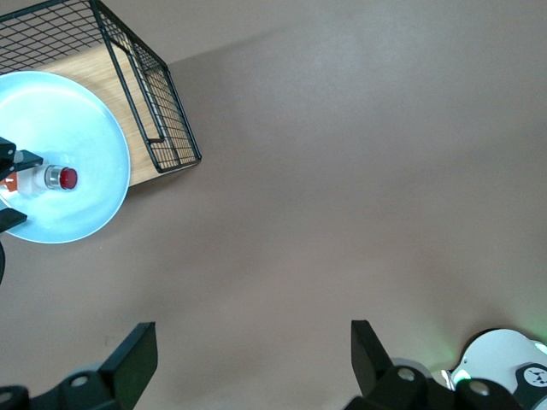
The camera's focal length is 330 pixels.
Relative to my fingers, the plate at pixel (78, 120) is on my left.
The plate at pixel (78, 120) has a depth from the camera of 35.5 cm.
